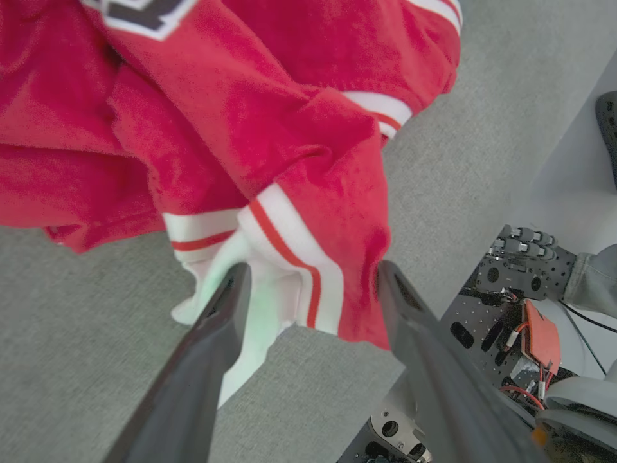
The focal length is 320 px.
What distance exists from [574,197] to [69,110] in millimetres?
1188

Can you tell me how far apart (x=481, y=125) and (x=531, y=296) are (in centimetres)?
47.0

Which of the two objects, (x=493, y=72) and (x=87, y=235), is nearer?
(x=87, y=235)

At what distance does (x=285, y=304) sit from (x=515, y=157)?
0.228 meters

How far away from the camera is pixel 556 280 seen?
27.08 inches

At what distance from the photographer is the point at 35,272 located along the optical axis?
0.427 feet

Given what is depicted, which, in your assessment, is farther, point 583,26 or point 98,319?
point 583,26

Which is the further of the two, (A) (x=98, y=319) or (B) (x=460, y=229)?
(B) (x=460, y=229)

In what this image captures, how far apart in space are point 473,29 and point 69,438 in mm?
327

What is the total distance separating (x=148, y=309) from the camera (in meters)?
0.148

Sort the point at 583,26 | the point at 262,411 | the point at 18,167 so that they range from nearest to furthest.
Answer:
the point at 18,167 → the point at 262,411 → the point at 583,26

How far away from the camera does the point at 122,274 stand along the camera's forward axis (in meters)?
0.142

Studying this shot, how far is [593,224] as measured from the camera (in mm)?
939

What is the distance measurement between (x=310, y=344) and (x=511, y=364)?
55.4 cm

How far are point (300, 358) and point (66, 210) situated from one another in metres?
0.138

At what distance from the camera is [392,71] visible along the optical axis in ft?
0.385

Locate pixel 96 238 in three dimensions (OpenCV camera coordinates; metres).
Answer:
(-0.089, 0.003, 0.132)

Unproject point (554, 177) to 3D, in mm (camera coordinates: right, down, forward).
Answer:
(707, -154, 866)

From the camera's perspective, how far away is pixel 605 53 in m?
0.276

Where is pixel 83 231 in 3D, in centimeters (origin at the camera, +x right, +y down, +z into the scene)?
(-9.0, 0.0, 12.6)

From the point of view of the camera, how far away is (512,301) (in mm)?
559

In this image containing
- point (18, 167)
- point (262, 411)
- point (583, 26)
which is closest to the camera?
point (18, 167)

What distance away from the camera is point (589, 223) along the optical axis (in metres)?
0.931
